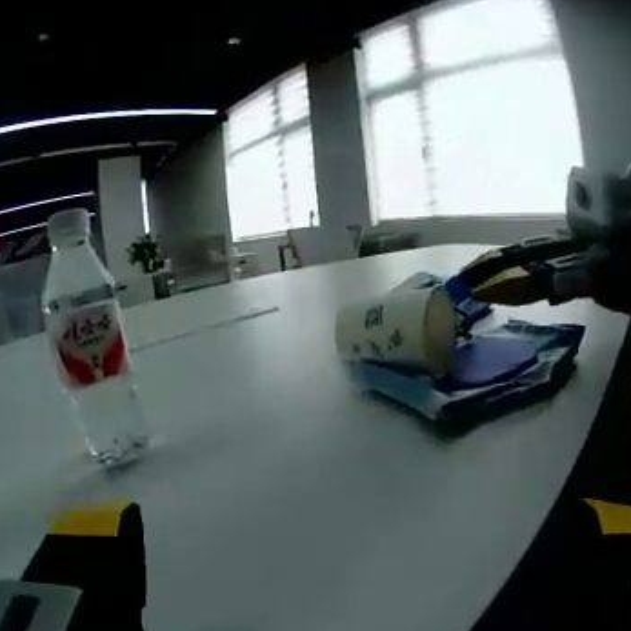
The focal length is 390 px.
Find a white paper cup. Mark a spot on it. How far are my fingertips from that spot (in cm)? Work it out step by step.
Where the fingertips would meet: at (361, 477), depth ≈ 12.4 cm
White paper cup: at (404, 326), depth ≈ 27.7 cm
Forward = object depth - fingertip depth = 27.7 - 12.4 = 15.3 cm
Right of the fingertips ≈ 2.8 cm
Down from the fingertips ≈ -5.2 cm
Straight-line distance = √(forward² + right² + down²) = √(15.3² + 2.8² + (-5.2)²) = 16.4 cm
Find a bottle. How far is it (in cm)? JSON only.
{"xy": [80, 308], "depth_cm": 19.2}
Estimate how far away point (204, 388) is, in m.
0.36
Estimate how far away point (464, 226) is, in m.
2.65
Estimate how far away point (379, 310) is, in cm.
30.1
